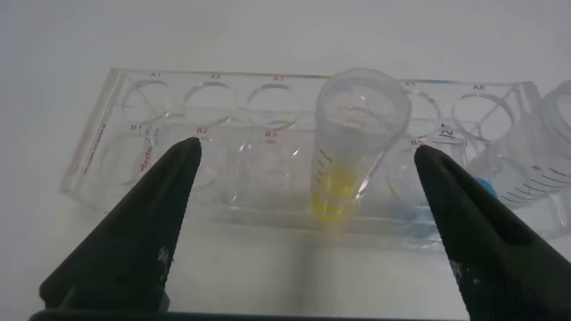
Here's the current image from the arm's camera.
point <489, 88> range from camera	24.2 cm
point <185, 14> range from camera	28.7 cm
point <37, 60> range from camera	26.9 cm
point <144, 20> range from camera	28.5 cm
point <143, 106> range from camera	24.2 cm
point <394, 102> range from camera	9.9 cm
